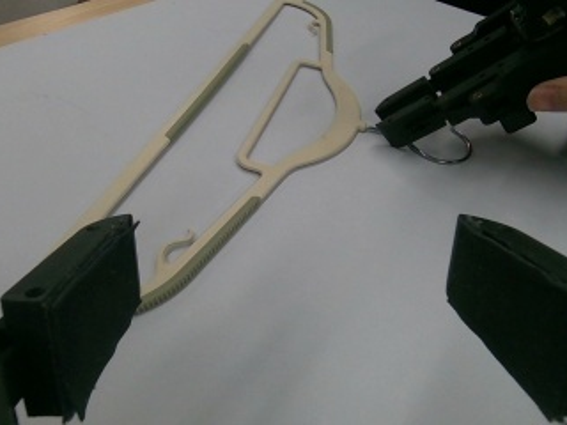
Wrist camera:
less depth (the point at <544, 135> vs the point at <472, 94>)	point at <472, 94>
the point at <472, 94>–the point at <190, 262> distance (cm)	18.9
est. distance the point at <544, 135> to the point at <126, 208> (cm)	31.0
